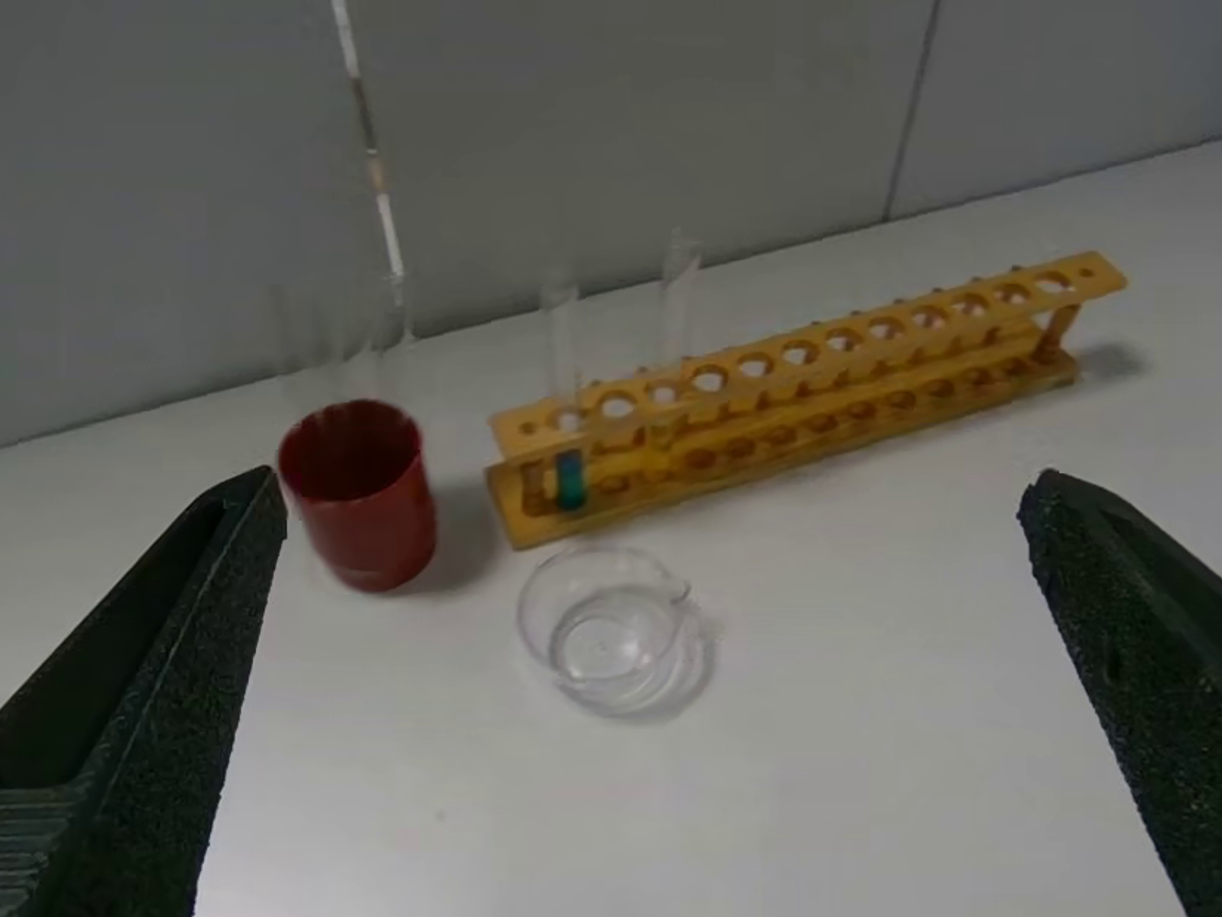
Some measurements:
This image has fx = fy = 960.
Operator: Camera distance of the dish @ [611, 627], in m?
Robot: Depth: 0.544 m.
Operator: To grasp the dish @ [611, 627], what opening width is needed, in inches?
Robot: About 3.8 in.
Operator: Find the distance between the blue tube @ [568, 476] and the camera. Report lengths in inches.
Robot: The camera is 22.6 in from the blue tube @ [568, 476].
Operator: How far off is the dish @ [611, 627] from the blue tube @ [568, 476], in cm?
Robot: Looks like 9.6 cm.
